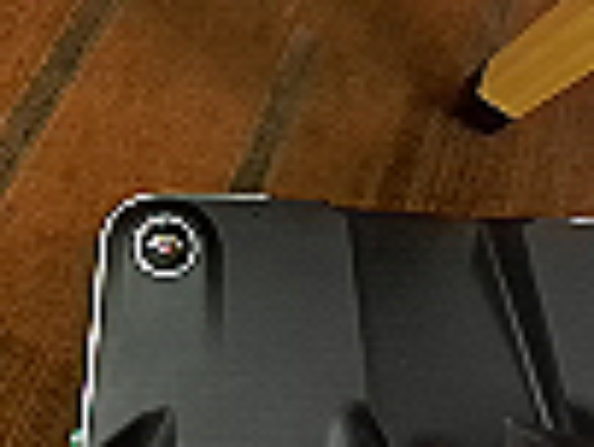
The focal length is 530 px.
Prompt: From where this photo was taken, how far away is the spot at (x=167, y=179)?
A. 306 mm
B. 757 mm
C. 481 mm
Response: B

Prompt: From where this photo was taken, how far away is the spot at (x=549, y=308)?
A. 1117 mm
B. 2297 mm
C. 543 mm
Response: C

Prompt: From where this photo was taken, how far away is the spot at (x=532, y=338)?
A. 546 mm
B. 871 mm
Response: A

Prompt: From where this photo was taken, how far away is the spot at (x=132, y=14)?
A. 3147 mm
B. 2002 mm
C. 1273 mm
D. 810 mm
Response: D

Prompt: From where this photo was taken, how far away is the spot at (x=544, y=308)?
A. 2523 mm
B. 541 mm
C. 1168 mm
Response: B

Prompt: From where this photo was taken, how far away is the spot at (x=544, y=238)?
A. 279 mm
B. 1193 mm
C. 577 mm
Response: C

